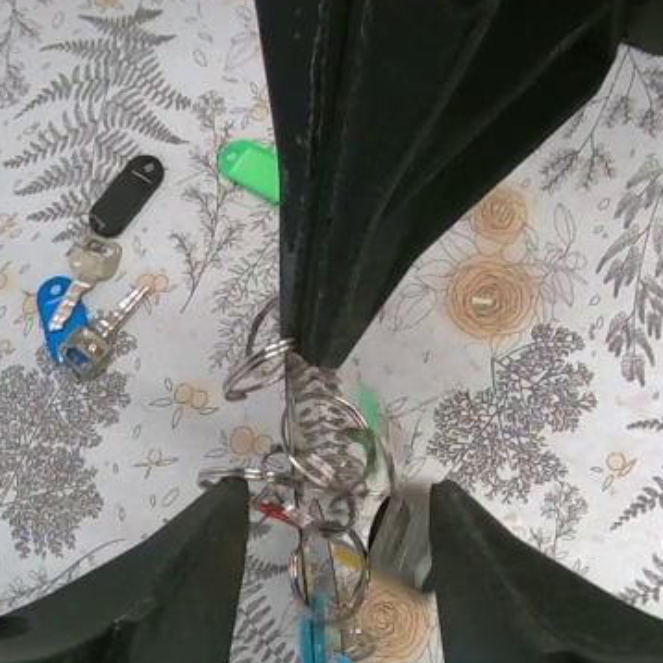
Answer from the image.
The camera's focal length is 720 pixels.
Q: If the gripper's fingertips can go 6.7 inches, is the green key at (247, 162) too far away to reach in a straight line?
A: yep
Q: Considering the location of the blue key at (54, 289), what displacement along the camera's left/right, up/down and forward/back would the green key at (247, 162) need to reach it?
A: 3.7 inches left / 2.5 inches down / 0.0 inches back
